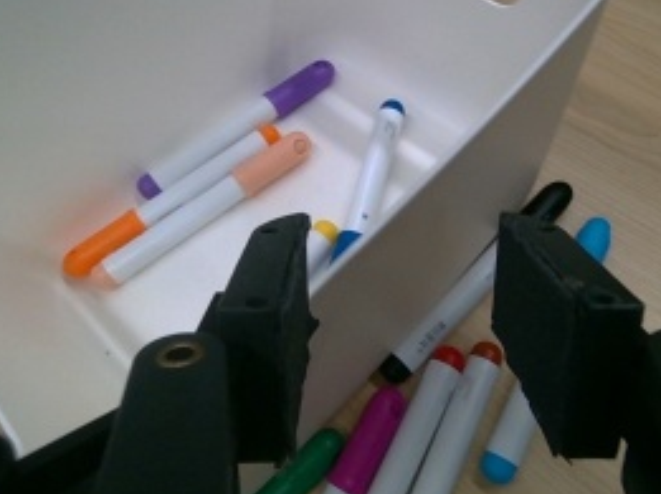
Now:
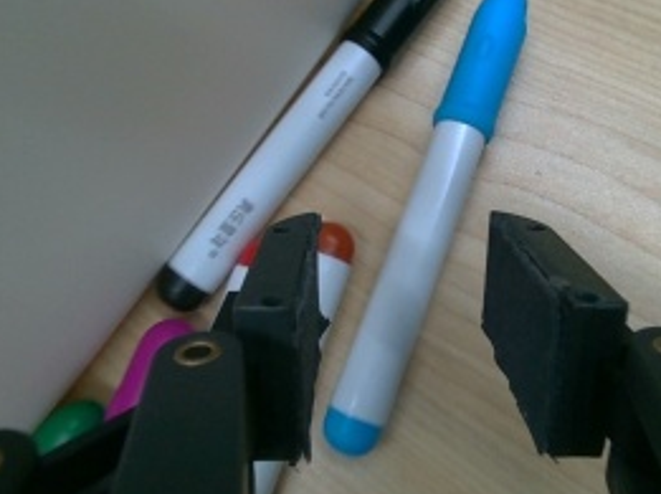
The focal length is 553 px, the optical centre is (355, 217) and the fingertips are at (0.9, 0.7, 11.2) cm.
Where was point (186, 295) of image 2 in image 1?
[397, 372]
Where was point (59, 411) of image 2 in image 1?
[317, 441]
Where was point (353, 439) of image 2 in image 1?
[500, 473]
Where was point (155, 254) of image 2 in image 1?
[389, 347]
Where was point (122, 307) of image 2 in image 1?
[359, 380]
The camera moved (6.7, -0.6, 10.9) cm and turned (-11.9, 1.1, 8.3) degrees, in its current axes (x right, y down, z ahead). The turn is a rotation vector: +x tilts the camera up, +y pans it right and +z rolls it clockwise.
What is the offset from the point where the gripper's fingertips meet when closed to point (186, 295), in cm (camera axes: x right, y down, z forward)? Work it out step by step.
In image 1: (397, 372)
Lens distortion: small
Without the rotation = (397, 372) rotated by (11.9, -1.1, -8.3) degrees = (398, 247)
Disparity in x = 398 - 186 = 212 px
Pixels from centre = 398 - 355 = 43 px
Depth = (focal length * move right - pixels from centre * move ahead) / disparity = (553 * 6.7 - 43 * 10.9) / 212 = (3705.1 - 468.7) / 212 = 3236.4 / 212 = 15.3 cm
Right of the camera = (x - centre x) * depth / focal length = (186 - 355) * 15.3 / 553 = -4.7 cm
Down from the camera = (y - centre y) * depth / focal length = (295 - 217) * 15.3 / 553 = 2.2 cm
Offset = (right, down, depth) - fingertips = (-4.7, 2.2, 15.3) - (0.9, 0.7, 11.2) = (-5.6, 1.5, 4.1) cm
Between the fingers? no
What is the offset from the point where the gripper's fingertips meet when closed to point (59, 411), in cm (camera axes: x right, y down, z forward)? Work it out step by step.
In image 1: (317, 441)
Lens distortion: small
Without the rotation = (317, 441) rotated by (11.9, -1.1, -8.3) degrees = (332, 320)
Disparity in x = 332 - 59 = 273 px
Pixels from centre = 332 - 355 = -23 px
Depth = (focal length * move right - pixels from centre * move ahead) / disparity = (553 * 6.7 - (-23) * 10.9) / 273 = (3705.1 - (-250.7)) / 273 = 3955.8 / 273 = 14.5 cm
Right of the camera: about -7.9 cm
Down from the camera: about 5.2 cm
Offset = (right, down, depth) - fingertips = (-7.9, 5.2, 14.5) - (0.9, 0.7, 11.2) = (-8.8, 4.5, 3.3) cm
Between the fingers? no
